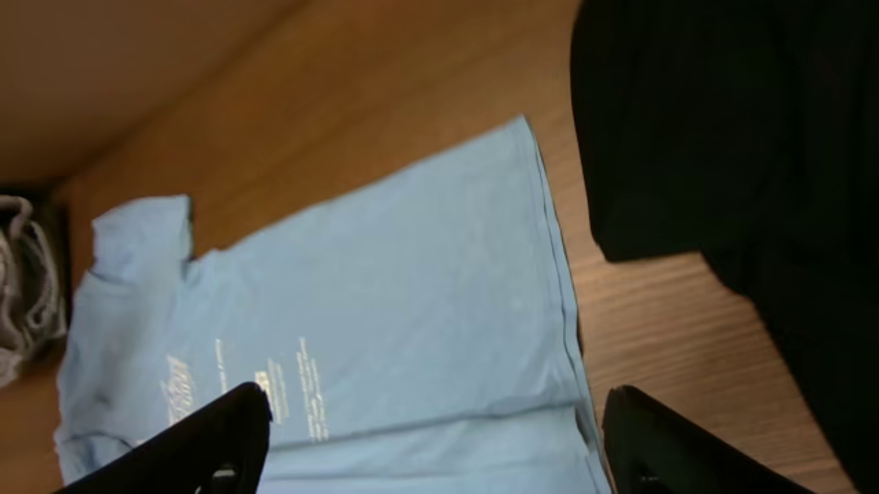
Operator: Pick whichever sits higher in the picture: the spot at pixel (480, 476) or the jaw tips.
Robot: The jaw tips are higher in the picture.
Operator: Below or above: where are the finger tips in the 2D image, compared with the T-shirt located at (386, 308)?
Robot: The finger tips appear below the T-shirt located at (386, 308) in the 2D image.
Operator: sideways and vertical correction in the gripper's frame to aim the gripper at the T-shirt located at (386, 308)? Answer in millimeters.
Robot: To center the T-shirt located at (386, 308) on the tool axis, the gripper moves 47 mm to the left and 153 mm down.
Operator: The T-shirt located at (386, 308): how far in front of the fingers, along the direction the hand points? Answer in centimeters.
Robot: Along where the gripper points, the separation between its tips and the T-shirt located at (386, 308) is 28.0 cm.
